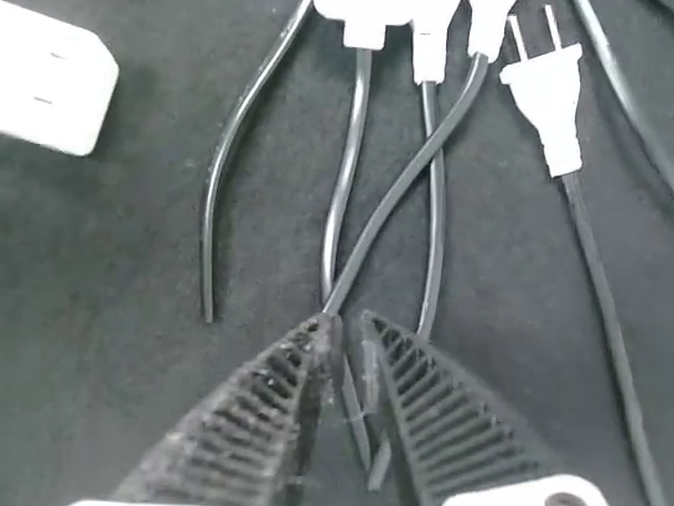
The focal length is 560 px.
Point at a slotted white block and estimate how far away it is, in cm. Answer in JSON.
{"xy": [50, 76], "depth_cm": 14.0}
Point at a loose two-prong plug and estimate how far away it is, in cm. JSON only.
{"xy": [548, 89], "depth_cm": 18.0}
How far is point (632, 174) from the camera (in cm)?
19.3
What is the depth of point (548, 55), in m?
0.179
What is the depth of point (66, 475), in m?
0.161
